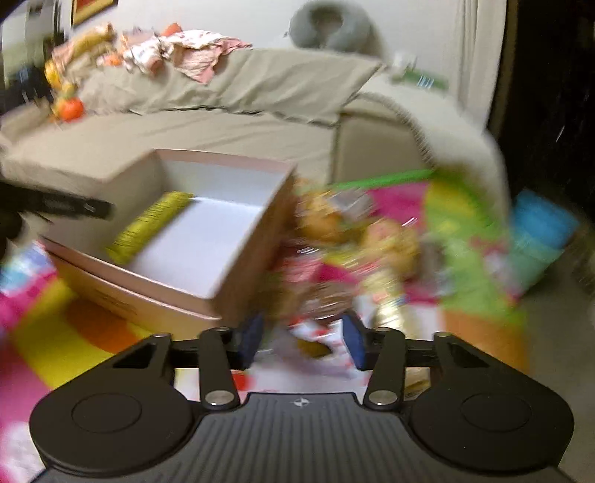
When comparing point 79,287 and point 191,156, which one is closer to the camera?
point 79,287

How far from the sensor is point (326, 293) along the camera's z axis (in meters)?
0.196

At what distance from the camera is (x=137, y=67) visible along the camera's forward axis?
37.09 inches

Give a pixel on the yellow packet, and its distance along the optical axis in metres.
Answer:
[149,226], 0.261 metres

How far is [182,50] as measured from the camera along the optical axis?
2.782 ft

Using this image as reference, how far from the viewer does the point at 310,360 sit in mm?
186

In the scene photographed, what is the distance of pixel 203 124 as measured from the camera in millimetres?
766

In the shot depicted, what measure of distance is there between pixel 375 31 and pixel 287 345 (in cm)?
114.9

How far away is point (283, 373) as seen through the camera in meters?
0.177

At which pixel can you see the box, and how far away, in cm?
(193,297), 14.1 cm

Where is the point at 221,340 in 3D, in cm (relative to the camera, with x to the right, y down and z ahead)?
(-2.6, 2.9, 8.4)

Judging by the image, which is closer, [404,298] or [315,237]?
[404,298]

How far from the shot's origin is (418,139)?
321mm

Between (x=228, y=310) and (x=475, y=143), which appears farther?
(x=475, y=143)

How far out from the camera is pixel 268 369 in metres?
0.179

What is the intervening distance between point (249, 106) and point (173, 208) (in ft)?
2.650

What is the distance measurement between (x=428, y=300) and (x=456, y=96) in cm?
65.4

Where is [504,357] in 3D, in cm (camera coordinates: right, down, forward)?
(18.4, 9.7, 18.8)

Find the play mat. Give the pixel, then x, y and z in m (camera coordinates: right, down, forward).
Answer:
[471, 237], at (0.228, -0.018, 0.322)

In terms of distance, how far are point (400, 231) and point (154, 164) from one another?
29.5cm
